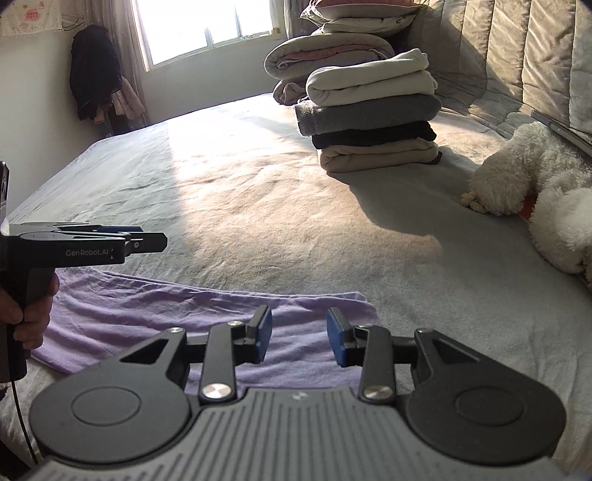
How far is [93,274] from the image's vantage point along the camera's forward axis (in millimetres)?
284

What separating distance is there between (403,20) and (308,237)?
1.07 meters

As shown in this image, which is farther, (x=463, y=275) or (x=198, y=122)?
(x=198, y=122)

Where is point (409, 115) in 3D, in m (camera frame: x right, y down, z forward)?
(0.153, -0.178, 0.324)

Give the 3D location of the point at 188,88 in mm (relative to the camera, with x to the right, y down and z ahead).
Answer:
(-1047, -1510, 2190)

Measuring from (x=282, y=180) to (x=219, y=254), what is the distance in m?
0.18

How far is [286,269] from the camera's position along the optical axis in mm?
248

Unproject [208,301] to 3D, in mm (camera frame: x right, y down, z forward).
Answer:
(-76, 48, 225)

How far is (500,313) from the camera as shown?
0.16 metres

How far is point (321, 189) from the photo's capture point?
366 mm

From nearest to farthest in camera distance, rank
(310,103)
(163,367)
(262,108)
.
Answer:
(163,367)
(310,103)
(262,108)

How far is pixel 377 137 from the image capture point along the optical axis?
357mm

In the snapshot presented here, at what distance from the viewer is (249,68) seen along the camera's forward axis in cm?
213.1

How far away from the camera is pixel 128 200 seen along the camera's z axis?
18.83 inches

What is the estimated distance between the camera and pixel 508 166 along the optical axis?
0.24m

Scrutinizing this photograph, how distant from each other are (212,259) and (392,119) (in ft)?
0.95

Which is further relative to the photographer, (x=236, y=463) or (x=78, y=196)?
(x=78, y=196)

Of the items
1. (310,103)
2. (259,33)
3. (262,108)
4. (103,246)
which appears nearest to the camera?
(103,246)

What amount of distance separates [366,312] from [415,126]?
0.959 ft

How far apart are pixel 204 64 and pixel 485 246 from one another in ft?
8.99

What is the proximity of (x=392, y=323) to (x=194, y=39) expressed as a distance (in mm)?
2957

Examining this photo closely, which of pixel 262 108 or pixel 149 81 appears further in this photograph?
pixel 149 81

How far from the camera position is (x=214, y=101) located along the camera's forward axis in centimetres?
227.8
